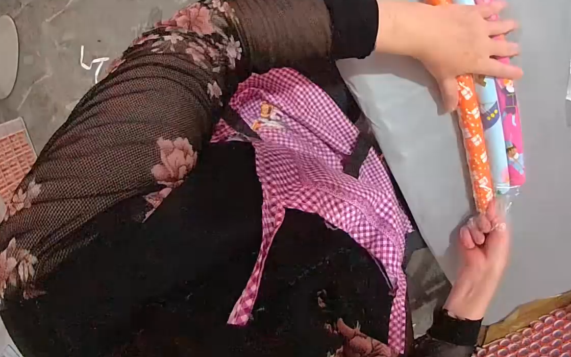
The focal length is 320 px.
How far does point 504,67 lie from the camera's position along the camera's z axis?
283 millimetres

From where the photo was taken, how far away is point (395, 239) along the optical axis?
293mm

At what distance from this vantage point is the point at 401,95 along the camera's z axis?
352mm

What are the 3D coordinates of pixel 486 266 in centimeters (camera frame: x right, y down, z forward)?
(27.2, 13.2, 36.3)

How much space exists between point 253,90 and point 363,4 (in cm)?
19.6

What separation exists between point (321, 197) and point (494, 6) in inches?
11.28

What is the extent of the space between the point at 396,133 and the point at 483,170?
5.19 inches

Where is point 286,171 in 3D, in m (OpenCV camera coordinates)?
(0.001, -0.006, 0.268)

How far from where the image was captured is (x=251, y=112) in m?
0.43

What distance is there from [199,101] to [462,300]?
416 mm

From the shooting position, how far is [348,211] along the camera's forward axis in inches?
10.53

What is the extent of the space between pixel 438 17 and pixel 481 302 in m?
0.38

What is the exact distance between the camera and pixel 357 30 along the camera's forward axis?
268mm

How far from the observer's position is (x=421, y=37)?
259 mm

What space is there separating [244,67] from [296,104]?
0.15 m

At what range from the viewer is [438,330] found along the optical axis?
566mm

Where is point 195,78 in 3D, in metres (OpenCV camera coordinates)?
(-0.063, -0.065, 0.199)

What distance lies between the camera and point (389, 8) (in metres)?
0.25
